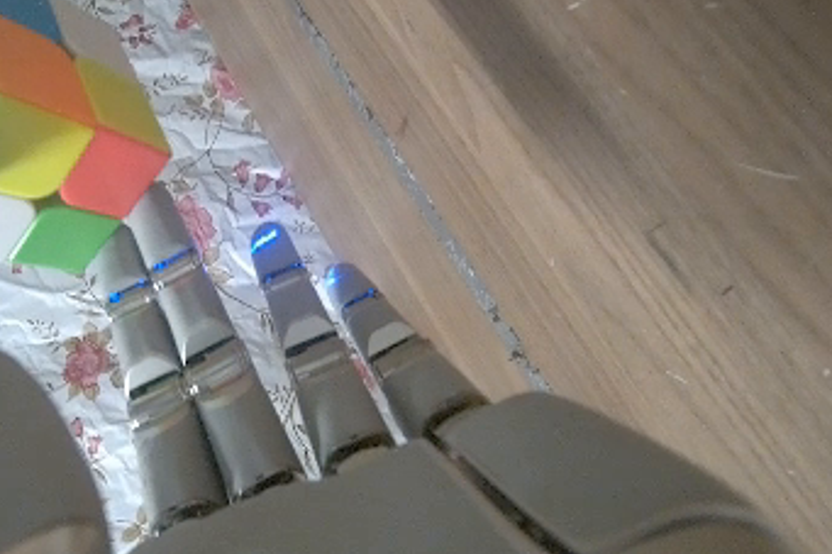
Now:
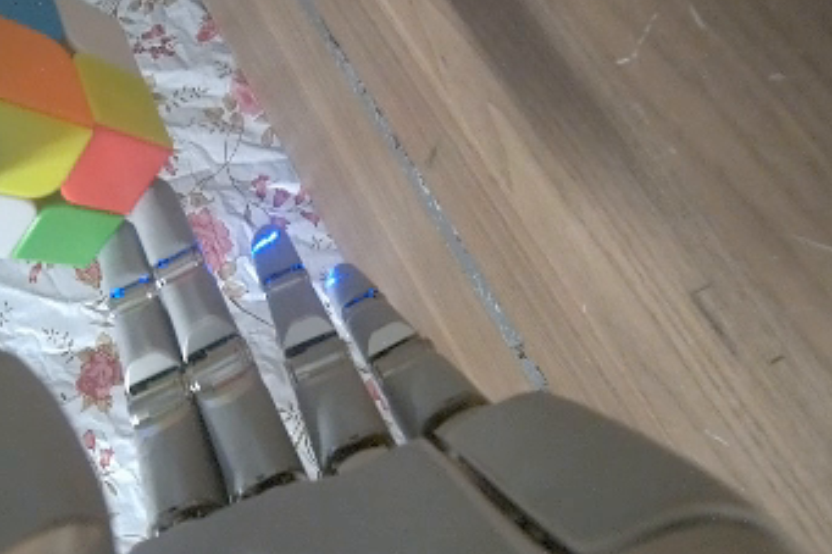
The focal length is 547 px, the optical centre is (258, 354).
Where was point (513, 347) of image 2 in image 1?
[488, 311]
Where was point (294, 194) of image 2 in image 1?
[275, 178]
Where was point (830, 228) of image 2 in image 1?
[767, 151]
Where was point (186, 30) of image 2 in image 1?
[165, 19]
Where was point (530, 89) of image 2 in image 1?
[491, 44]
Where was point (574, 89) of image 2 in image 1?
[531, 40]
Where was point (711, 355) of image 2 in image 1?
[668, 294]
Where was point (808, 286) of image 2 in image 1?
[751, 213]
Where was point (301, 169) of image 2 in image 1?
[282, 154]
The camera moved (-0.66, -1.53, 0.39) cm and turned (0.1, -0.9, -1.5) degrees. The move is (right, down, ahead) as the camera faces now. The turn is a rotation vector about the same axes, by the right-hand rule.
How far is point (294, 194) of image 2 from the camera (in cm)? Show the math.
Same point in image 1: (275, 178)
Lens distortion: small, but non-square pixels can throw off triangulation
Depth ~ 62.6 cm
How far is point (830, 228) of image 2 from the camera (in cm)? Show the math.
Same point in image 1: (767, 151)
Lens distortion: small, but non-square pixels can throw off triangulation
Depth ~ 13.2 cm
